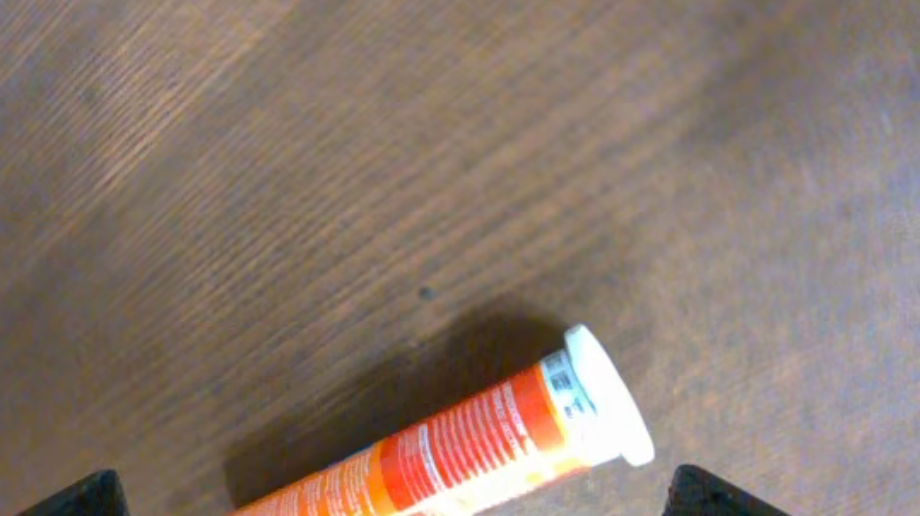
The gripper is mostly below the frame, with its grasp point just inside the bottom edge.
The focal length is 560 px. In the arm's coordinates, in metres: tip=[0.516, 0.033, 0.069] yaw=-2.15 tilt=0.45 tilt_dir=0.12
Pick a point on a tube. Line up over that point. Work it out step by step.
Tube: pixel (554, 421)
Going straight down, the gripper lands at: (455, 414)
Gap right in the image ≈ 0.024 m
Gap up in the image ≈ 0.003 m
Image right, in the arm's axes = (cos(yaw), sin(yaw)) = (cos(-2.15), sin(-2.15)) = (-0.547, -0.837)
Image up, in the arm's axes = (-sin(yaw), cos(yaw)) = (0.837, -0.547)
Move = gap right * image right + gap up * image up = 0.024 * (-0.547, -0.837) + 0.003 * (0.837, -0.547) = (-0.011, -0.022) m
Goal = tip + move = (0.516, 0.033) + (-0.011, -0.022) = (0.505, 0.011) m
Length of the move = sqrt((-0.011)^2 + (-0.022)^2) = 0.025 m
Lined up already (within 0.02 m)? 0.025 >= 0.02, so no
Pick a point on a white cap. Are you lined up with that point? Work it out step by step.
White cap: pixel (592, 363)
Going straight down, the gripper lands at: (455, 414)
Gap right in the image ≈ 0.032 m
Gap up in the image ≈ 0.016 m
Image right, in the arm's axes = (cos(yaw), sin(yaw)) = (cos(-2.15), sin(-2.15)) = (-0.547, -0.837)
Image up, in the arm's axes = (-sin(yaw), cos(yaw)) = (0.837, -0.547)
Move = gap right * image right + gap up * image up = 0.032 * (-0.547, -0.837) + 0.016 * (0.837, -0.547) = (-0.004, -0.036) m
Goal = tip + move = (0.516, 0.033) + (-0.004, -0.036) = (0.512, -0.003) m
Length of the move = sqrt((-0.004)^2 + (-0.036)^2) = 0.036 m
Lined up (within 0.02 m)? 0.036 >= 0.02, so no
